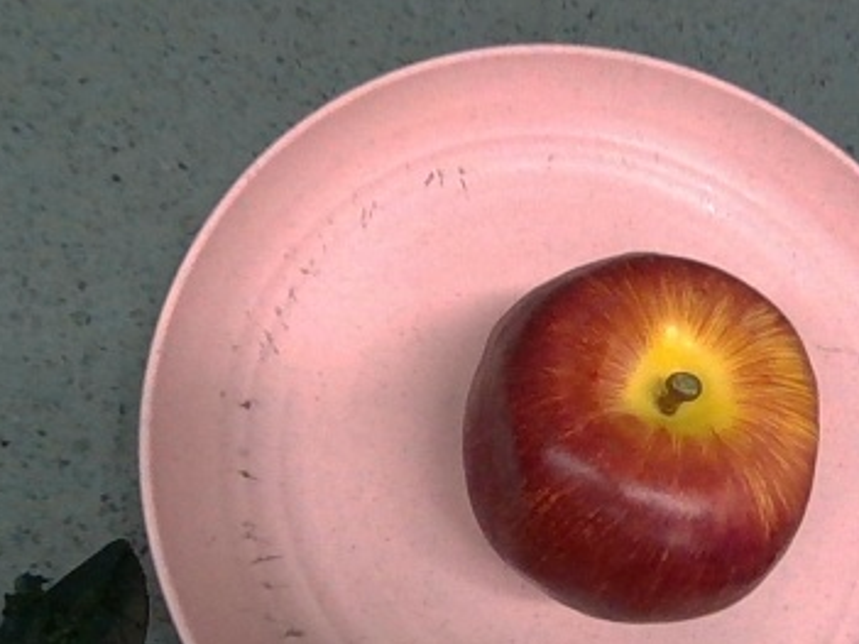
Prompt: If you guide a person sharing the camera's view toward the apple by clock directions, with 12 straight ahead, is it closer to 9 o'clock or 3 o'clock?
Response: 3 o'clock

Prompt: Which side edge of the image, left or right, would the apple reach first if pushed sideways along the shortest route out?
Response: right

